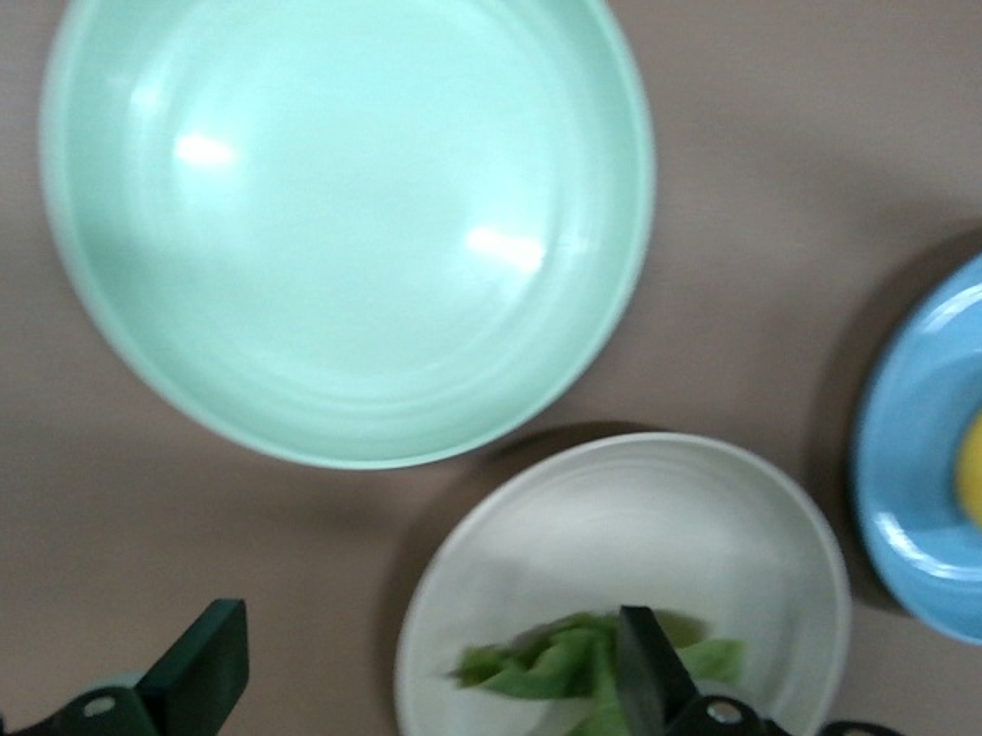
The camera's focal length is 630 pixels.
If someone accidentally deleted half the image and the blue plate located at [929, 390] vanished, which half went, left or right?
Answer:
Right
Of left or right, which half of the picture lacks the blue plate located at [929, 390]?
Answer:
Left
